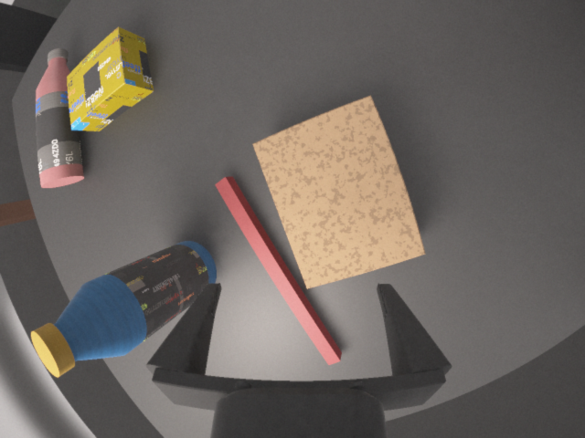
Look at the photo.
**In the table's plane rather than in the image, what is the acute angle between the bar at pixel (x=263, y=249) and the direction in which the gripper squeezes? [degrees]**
about 58 deg

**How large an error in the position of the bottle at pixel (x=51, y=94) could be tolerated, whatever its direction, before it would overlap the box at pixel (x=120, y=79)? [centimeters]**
about 1.8 cm

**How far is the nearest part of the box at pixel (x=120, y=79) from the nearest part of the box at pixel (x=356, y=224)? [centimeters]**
about 14.1 cm

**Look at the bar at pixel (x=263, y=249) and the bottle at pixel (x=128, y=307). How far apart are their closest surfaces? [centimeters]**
about 4.9 cm

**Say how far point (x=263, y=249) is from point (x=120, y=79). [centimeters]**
about 20.2 cm

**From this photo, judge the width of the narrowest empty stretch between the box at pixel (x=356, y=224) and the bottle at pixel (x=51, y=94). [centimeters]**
about 23.3 cm

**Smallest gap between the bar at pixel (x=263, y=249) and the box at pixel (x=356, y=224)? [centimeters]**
about 2.0 cm

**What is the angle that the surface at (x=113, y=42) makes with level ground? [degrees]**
about 1 deg

